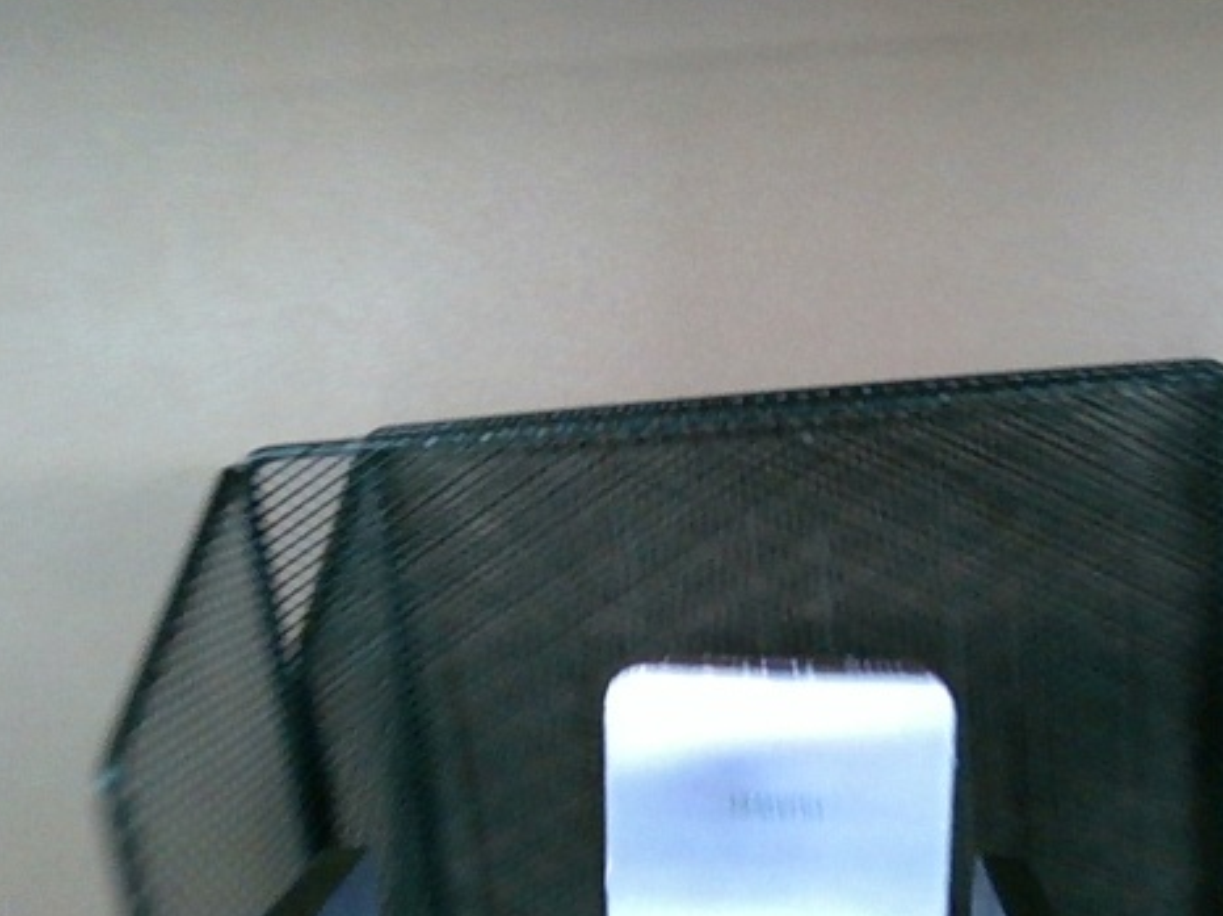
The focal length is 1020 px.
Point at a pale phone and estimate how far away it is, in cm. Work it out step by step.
Location: (780, 854)
Opposite edges: (604, 853), (953, 863)
Size in the image = √((953 − 604)² + (863 − 853)²) = 349 px
Real size ≈ 7.7 cm
Distance = focal length × real size / size in the image = 1020 × 7.7 / 349 = 22.5 cm
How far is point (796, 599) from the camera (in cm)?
29.2
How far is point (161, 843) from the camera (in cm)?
17.9
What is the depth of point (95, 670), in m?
0.30
